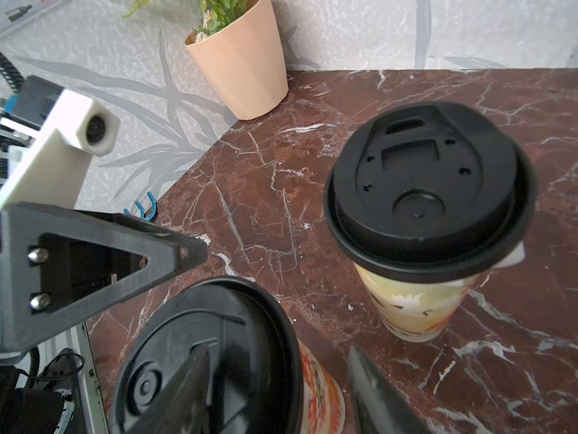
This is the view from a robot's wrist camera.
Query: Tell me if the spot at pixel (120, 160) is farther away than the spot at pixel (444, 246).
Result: yes
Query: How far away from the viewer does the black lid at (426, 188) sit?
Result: Depth: 10.8 centimetres.
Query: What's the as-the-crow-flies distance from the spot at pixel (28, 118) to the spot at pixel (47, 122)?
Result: Estimated: 1.3 centimetres.
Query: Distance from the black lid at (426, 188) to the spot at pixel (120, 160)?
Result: It's about 62.8 centimetres.
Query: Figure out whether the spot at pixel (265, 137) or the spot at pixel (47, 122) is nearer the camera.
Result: The spot at pixel (47, 122), it seems.
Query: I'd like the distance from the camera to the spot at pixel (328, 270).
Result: Close to 30.4 centimetres.
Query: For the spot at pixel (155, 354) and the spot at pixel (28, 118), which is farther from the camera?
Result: The spot at pixel (28, 118) is further away.
